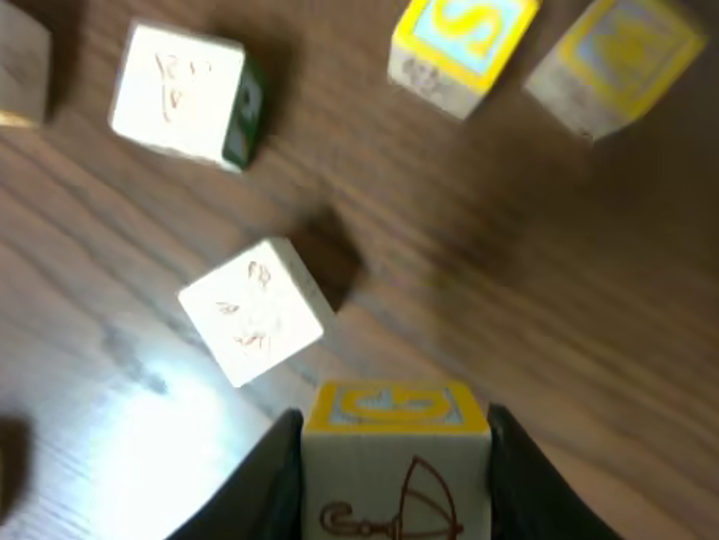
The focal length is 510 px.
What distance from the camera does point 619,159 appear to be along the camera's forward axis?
0.542ft

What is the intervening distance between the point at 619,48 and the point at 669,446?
132mm

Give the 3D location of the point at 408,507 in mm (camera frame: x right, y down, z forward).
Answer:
(8, 37, 80)

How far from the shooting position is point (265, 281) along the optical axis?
14.0 cm

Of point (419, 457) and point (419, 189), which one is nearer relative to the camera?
point (419, 457)

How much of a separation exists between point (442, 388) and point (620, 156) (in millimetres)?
115

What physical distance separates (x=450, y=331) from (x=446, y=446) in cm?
9.2

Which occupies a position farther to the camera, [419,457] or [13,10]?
[13,10]

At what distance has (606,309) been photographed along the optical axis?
16.8 cm

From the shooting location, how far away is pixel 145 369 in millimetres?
173

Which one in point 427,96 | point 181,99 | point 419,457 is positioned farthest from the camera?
point 427,96

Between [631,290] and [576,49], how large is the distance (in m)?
0.082

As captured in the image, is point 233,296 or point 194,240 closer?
point 233,296

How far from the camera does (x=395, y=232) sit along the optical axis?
0.168m

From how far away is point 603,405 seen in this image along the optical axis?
0.170m

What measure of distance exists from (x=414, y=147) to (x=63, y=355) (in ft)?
0.441

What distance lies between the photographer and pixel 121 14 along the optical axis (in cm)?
16.6

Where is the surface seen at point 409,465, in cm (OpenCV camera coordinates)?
(0.8, 3.1, 8.0)

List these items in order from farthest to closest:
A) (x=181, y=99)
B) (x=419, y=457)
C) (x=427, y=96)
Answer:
1. (x=427, y=96)
2. (x=181, y=99)
3. (x=419, y=457)

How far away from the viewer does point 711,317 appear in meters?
0.167

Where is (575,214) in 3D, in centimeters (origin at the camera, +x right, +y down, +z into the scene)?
(7.2, -1.8, 16.7)

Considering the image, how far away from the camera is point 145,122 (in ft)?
0.454

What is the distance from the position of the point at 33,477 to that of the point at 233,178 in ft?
0.396
